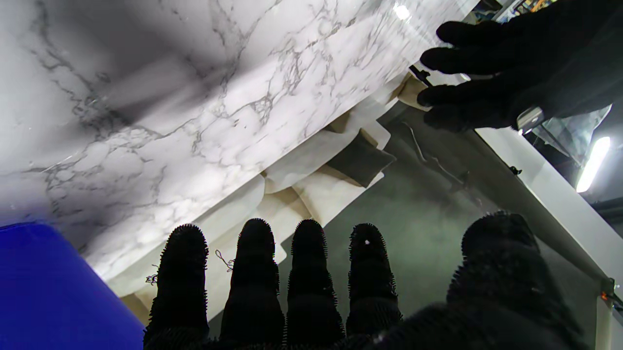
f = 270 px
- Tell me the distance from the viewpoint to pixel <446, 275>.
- 0.806 m
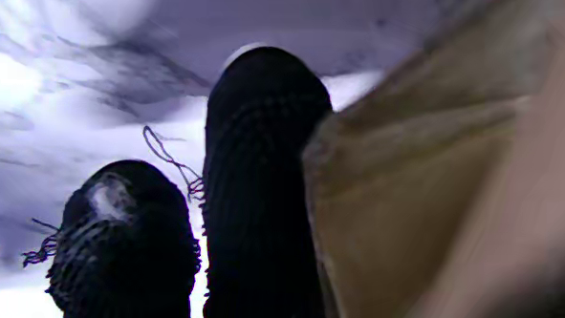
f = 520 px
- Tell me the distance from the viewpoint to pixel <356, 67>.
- 0.129 m
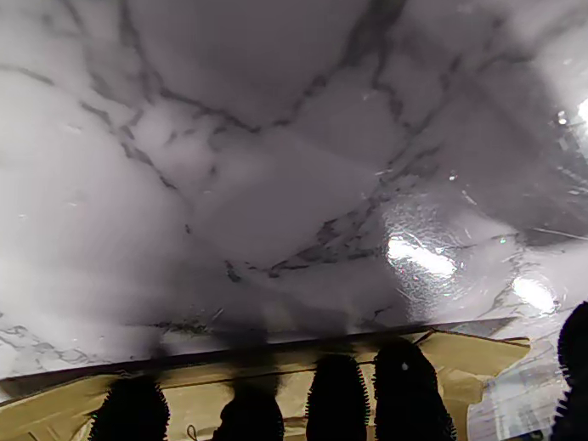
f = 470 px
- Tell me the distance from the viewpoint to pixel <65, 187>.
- 0.074 m
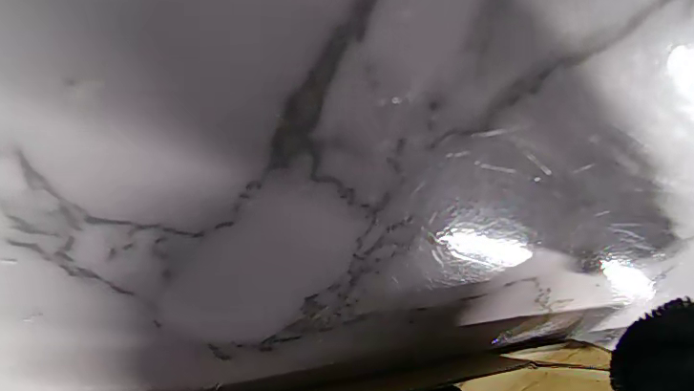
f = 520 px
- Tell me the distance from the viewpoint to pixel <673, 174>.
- 0.096 m
